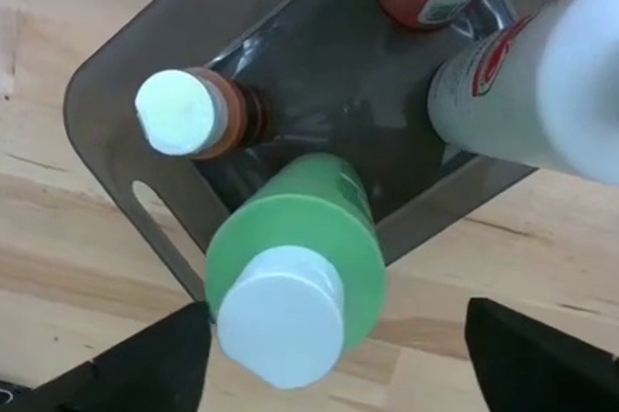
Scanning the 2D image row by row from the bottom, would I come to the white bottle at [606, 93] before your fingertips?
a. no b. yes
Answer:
a
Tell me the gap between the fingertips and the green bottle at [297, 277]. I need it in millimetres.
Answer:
19 millimetres
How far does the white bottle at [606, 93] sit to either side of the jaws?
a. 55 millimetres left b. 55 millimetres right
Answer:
b
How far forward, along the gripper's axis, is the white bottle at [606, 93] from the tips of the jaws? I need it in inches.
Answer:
0.4 inches
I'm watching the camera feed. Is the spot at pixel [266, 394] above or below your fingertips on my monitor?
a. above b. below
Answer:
b
